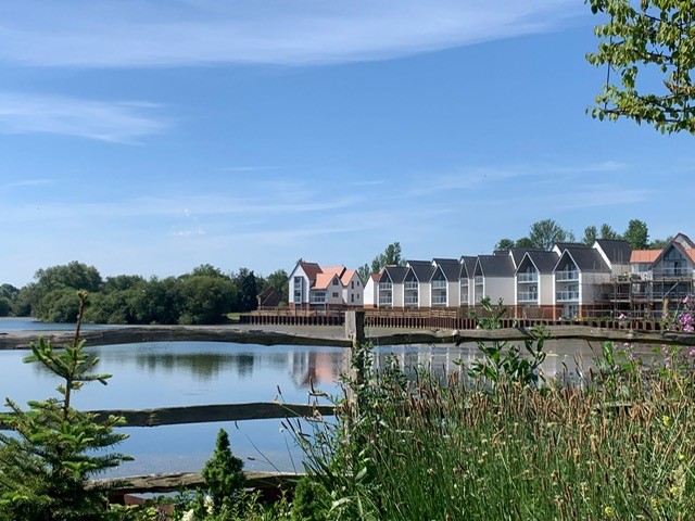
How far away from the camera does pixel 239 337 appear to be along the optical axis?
4.61m

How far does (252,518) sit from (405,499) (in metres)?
1.41

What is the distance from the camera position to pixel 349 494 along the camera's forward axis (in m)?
3.13

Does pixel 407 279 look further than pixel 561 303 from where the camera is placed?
Yes

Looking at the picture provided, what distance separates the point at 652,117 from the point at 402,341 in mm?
4354

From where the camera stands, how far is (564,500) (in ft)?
6.57

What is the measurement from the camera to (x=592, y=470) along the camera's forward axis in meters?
2.16

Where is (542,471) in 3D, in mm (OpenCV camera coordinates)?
(633, 686, 2381)

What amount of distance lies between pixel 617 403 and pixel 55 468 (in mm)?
2608

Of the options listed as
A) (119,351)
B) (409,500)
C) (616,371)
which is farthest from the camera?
(119,351)

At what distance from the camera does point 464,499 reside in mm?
2520

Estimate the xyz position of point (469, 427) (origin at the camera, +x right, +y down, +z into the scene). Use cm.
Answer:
(48, 66, 290)

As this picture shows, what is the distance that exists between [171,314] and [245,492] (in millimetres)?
54862

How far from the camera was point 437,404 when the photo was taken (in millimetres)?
3172

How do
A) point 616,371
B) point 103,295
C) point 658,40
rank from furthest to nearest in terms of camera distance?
1. point 103,295
2. point 658,40
3. point 616,371

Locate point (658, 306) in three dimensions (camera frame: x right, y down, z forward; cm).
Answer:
(2164, 321, 5097)

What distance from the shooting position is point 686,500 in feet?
6.75

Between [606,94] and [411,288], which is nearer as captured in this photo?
[606,94]

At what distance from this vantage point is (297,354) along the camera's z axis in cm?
2719

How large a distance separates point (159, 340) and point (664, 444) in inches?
118

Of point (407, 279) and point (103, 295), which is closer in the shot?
point (103, 295)

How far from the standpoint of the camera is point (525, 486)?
238cm

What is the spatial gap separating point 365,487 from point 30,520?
1349mm
